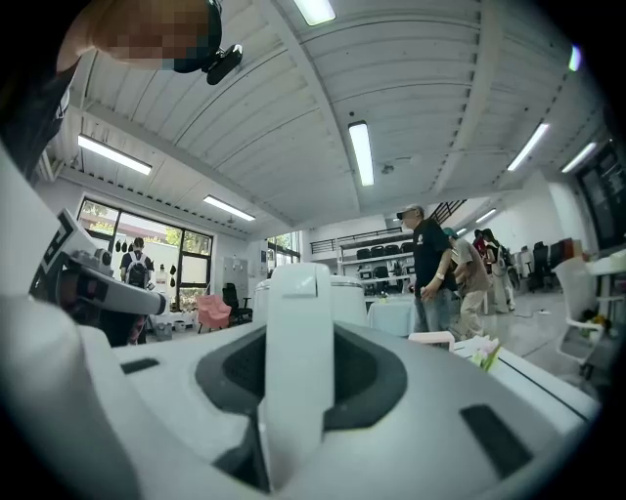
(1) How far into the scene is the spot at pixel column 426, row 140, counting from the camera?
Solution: Roughly 60.2 inches.
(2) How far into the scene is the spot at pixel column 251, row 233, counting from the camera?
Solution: Roughly 191.5 inches.
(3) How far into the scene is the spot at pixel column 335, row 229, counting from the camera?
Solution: Roughly 268.9 inches.
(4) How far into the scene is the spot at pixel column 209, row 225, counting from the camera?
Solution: Roughly 144.4 inches.
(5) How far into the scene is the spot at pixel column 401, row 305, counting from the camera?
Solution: Roughly 68.1 inches.
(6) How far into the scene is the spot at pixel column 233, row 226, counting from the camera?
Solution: Roughly 166.3 inches.
